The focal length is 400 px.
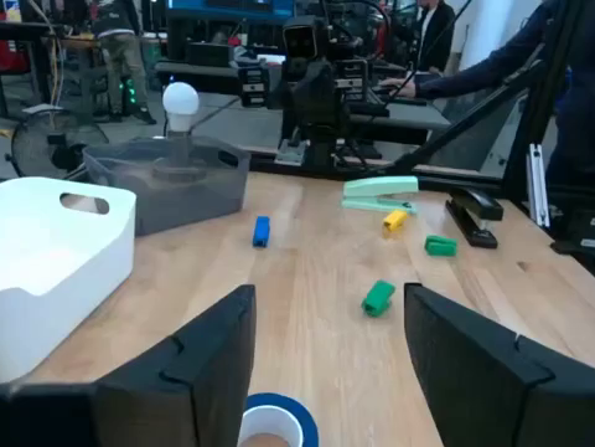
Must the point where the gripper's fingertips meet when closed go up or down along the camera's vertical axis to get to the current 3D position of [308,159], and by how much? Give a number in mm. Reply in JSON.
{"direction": "up", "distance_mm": 138}

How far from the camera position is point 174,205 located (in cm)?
49.7

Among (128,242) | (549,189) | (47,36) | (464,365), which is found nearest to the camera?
(464,365)

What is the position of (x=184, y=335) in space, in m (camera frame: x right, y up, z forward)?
(-0.021, -0.021, 0.074)

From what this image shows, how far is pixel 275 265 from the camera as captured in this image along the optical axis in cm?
45.5

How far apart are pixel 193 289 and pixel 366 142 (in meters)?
0.75

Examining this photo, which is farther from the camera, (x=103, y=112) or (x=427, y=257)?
(x=103, y=112)

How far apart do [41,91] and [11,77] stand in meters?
0.63

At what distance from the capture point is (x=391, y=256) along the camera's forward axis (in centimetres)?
49.9

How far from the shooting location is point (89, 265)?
0.33m

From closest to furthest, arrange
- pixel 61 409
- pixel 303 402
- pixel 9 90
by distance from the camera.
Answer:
1. pixel 61 409
2. pixel 303 402
3. pixel 9 90

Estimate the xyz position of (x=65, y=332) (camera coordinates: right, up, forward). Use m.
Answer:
(-0.187, -0.087, 0.316)

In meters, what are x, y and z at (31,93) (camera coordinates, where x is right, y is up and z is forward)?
(-2.634, 1.282, 3.901)

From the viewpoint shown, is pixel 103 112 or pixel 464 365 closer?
pixel 464 365

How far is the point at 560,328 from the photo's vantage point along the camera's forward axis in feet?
1.30

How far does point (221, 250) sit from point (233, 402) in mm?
403

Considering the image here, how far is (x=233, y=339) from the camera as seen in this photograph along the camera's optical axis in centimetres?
7.9

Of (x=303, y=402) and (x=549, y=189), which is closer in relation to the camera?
(x=303, y=402)

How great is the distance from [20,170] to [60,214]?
2.40 metres

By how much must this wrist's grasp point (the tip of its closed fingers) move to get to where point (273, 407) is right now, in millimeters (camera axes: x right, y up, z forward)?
(-24, -96, 140)

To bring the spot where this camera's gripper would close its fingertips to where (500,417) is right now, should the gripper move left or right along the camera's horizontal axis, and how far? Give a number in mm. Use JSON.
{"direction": "right", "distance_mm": 25}

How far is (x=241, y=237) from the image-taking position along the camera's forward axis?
0.51m

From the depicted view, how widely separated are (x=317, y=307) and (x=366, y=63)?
323 millimetres

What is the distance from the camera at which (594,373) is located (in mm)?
62

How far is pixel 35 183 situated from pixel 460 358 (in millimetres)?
453

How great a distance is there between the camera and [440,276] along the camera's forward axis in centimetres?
46.9

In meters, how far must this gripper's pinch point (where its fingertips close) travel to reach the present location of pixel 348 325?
0.27
